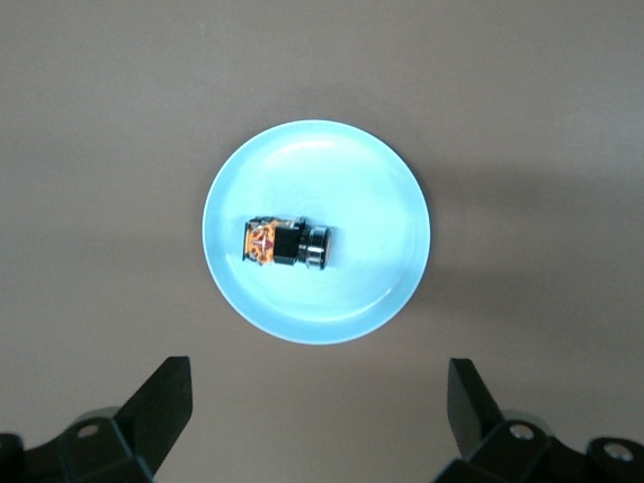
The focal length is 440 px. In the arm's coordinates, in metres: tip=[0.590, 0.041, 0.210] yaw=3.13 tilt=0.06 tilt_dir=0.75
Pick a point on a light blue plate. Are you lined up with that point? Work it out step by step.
Light blue plate: at (324, 172)
Going straight down, the gripper lands at: (346, 258)
Error right in the picture ≈ -0.016 m
Error up in the picture ≈ 0.073 m
Picture right, in the arm's axes = (cos(yaw), sin(yaw)) = (cos(3.13), sin(3.13)) = (-1.000, 0.012)
Picture up, in the arm's axes = (-sin(yaw), cos(yaw)) = (-0.012, -1.000)
Move = error right × picture right + error up × picture up = -0.016 × (-1.000, 0.012) + 0.073 × (-0.012, -1.000) = (0.015, -0.073) m
Target = tip + move = (0.590, 0.041) + (0.015, -0.073) = (0.605, -0.032) m
Length of the move = √(0.015² + (-0.073)²) = 0.075 m
Lined up (within 0.02 m)? 0.075 ≥ 0.02, so no
